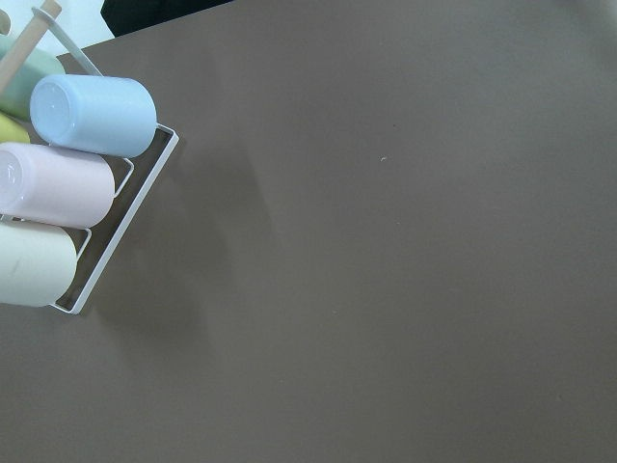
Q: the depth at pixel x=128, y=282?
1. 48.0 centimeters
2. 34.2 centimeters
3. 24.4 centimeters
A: 1
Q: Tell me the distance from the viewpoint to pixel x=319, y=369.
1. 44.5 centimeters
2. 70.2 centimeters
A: 1
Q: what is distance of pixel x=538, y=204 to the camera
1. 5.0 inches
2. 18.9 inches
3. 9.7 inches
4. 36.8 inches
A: 2
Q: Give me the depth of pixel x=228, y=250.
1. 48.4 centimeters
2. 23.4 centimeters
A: 1
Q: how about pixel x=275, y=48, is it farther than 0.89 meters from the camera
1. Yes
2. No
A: 2
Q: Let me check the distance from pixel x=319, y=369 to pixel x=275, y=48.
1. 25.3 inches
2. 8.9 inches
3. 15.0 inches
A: 3
